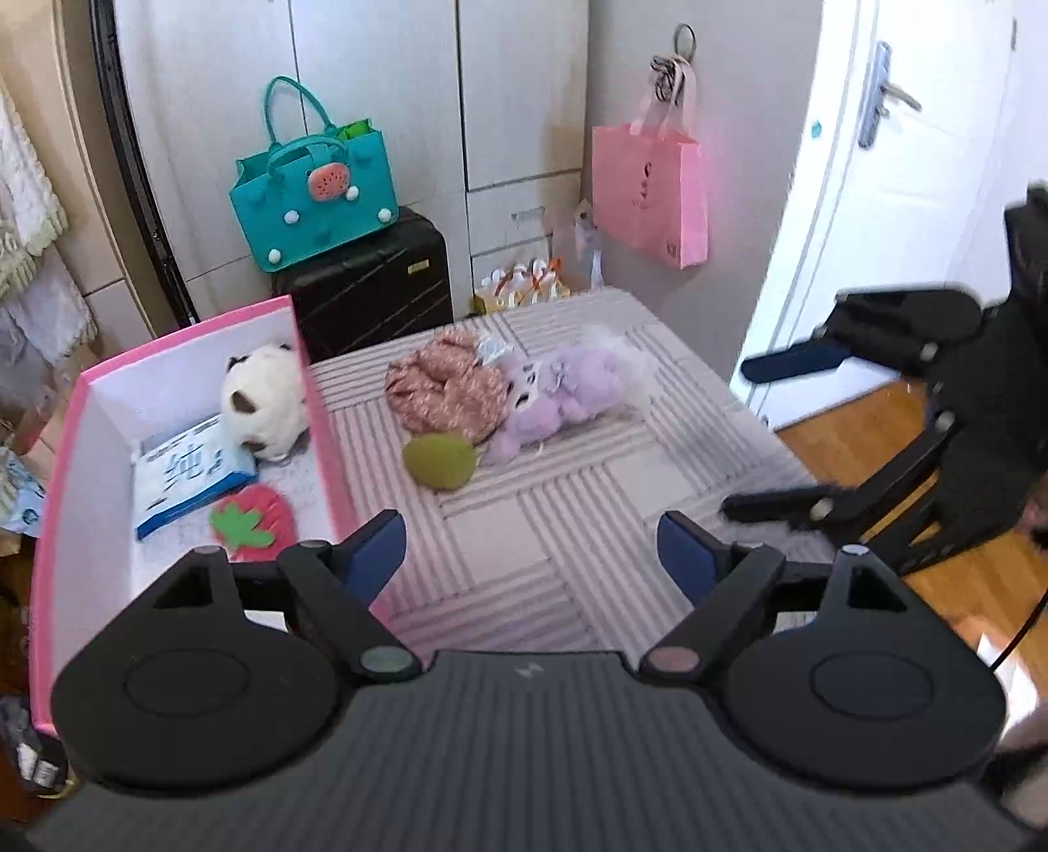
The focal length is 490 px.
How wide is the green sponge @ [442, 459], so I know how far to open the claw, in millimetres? Maybe 52 millimetres.
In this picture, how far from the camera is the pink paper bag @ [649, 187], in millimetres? It's 921 millimetres away.
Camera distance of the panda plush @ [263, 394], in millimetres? About 304 millimetres.
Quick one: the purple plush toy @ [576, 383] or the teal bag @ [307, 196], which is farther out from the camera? Looks like the teal bag.
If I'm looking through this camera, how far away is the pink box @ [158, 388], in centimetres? 31.8 centimetres, roughly.
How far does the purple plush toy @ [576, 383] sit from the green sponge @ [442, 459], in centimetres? Estimated: 10.8 centimetres.
